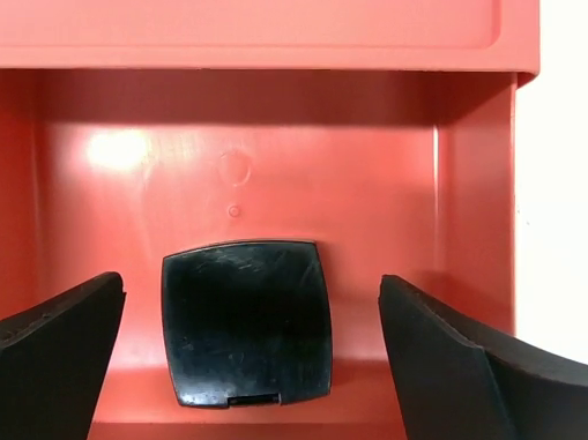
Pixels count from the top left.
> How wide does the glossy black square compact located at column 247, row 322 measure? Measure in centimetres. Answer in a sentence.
I'd say 6.7 centimeters.
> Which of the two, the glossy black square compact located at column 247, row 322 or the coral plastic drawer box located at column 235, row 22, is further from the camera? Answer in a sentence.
That's the glossy black square compact.
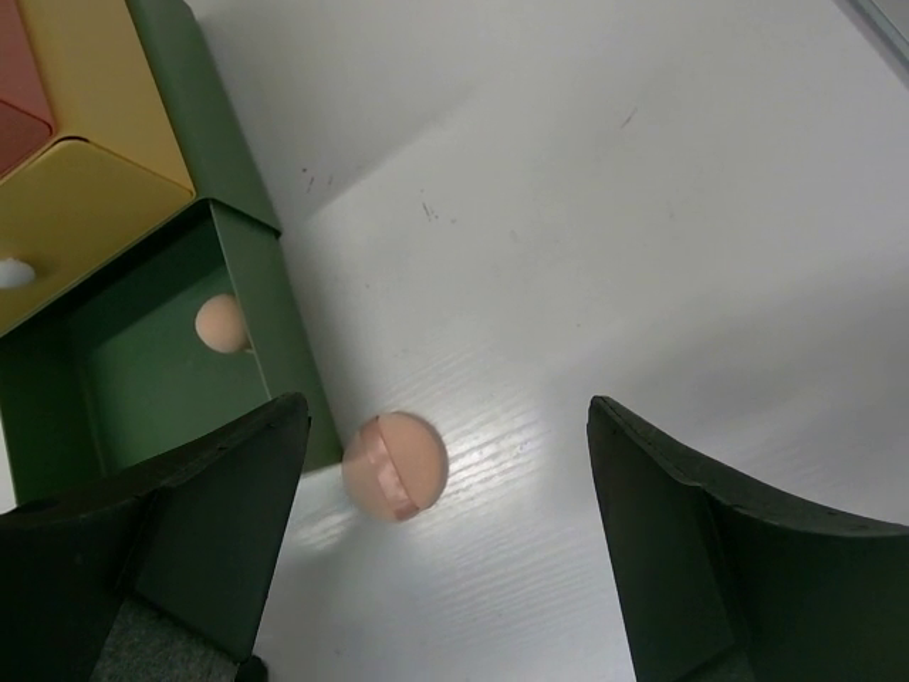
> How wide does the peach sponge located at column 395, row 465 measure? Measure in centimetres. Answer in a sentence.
I'd say 6.3 centimeters.
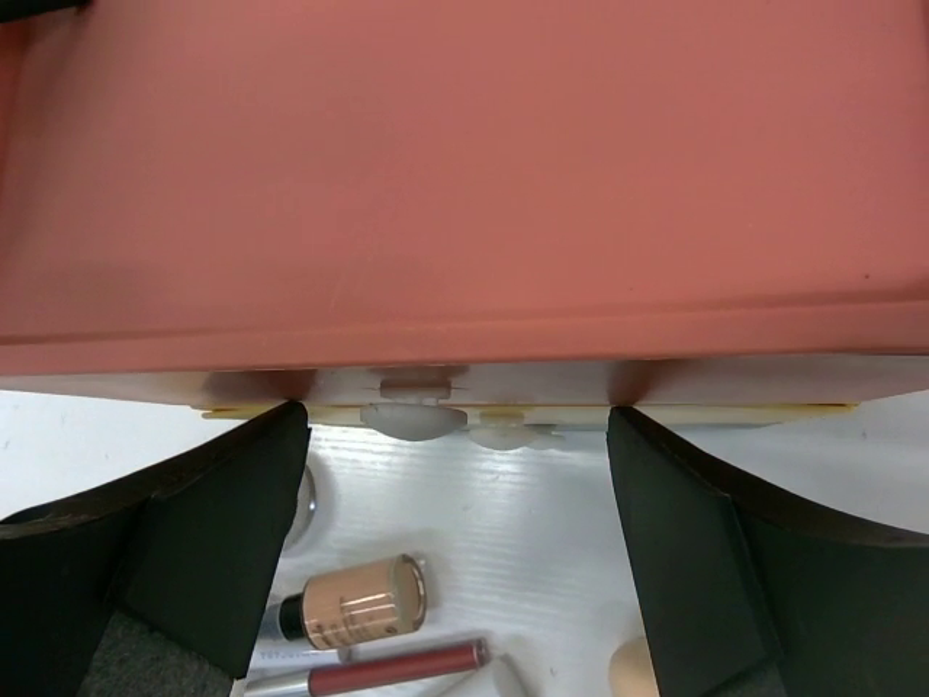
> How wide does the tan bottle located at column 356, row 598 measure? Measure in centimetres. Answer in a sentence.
I'd say 3.4 centimeters.
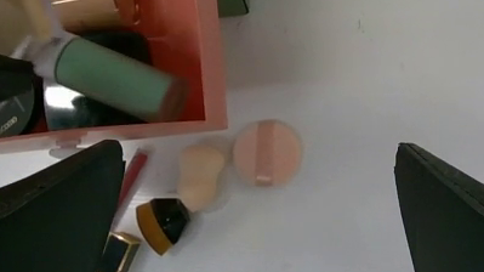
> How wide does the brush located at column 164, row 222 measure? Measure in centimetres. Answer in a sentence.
I'd say 4.3 centimeters.
